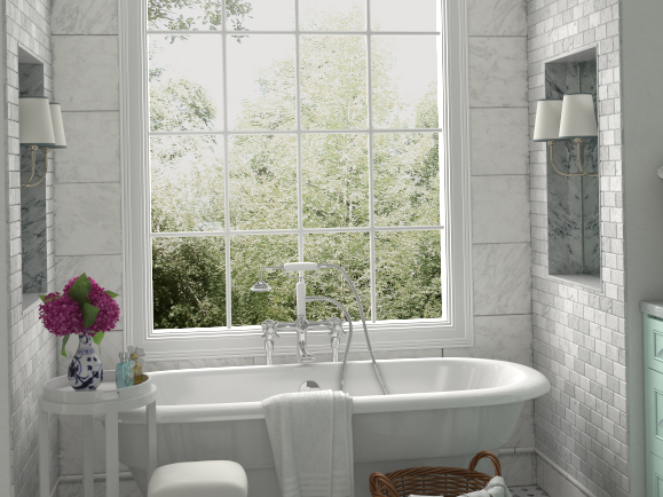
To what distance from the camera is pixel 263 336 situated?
5045mm

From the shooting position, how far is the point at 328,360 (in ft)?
17.6

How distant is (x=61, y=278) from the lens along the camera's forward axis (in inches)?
204

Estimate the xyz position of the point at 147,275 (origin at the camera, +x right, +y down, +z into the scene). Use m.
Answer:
(-0.94, 0.13, 5.22)

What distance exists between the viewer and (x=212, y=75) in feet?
33.5

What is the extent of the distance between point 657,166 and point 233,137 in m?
6.52

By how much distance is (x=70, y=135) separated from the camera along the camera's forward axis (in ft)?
16.8

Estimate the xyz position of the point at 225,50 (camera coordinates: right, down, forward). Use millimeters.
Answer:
(-553, -1024, 5216)

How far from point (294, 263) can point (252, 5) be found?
570cm

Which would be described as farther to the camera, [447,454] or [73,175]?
[73,175]

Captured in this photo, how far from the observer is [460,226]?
542 centimetres

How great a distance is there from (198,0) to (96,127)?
5.34 meters

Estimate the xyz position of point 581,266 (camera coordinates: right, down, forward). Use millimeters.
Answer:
(1287, 91, 5222)

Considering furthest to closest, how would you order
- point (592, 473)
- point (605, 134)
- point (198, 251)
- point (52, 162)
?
point (198, 251)
point (52, 162)
point (592, 473)
point (605, 134)

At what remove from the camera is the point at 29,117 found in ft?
13.9

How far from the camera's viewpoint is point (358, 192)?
34.4 feet

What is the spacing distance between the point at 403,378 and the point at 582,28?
1.92 m

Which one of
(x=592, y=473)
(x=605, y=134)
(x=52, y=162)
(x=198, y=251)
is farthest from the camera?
(x=198, y=251)

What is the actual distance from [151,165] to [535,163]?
5655mm

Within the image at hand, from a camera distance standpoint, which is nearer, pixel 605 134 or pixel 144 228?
pixel 605 134

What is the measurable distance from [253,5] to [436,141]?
236cm

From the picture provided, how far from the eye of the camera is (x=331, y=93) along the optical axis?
34.0 feet

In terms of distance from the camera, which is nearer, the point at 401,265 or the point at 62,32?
the point at 62,32
